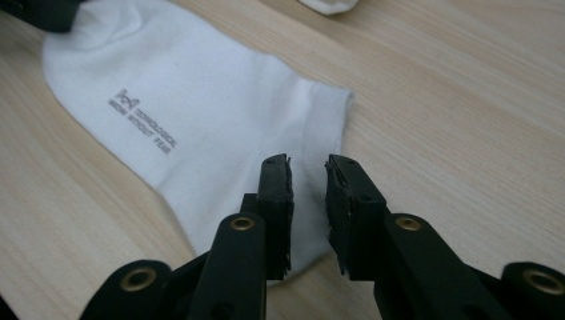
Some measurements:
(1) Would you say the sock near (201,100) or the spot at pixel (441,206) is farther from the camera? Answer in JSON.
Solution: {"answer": "sock near (201,100)"}
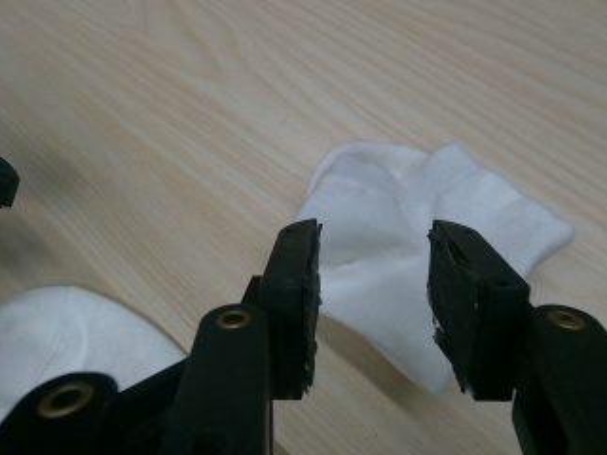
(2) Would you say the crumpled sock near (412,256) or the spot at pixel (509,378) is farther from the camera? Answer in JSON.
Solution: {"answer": "crumpled sock near (412,256)"}
